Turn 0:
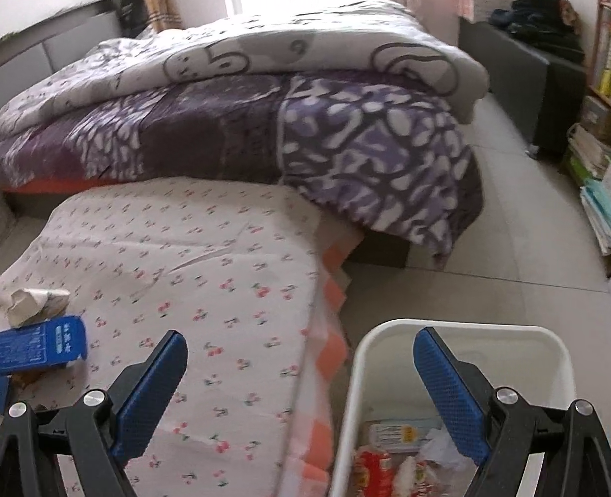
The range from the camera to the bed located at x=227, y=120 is 0.416 m.
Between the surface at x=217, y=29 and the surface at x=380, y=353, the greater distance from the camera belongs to the surface at x=217, y=29.
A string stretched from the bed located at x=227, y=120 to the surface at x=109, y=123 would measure 0.307 m.
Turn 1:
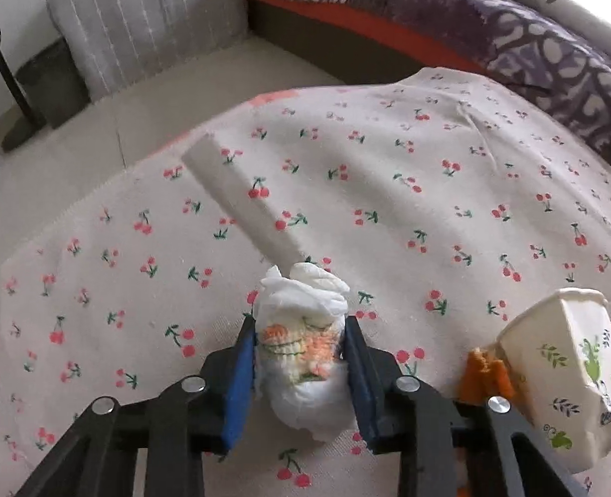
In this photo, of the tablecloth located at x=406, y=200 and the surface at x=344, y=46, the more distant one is the surface at x=344, y=46.
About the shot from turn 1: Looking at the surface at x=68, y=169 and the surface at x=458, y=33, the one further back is the surface at x=68, y=169.
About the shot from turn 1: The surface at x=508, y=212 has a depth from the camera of 0.166 m.
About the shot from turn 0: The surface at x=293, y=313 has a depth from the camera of 0.278 m.
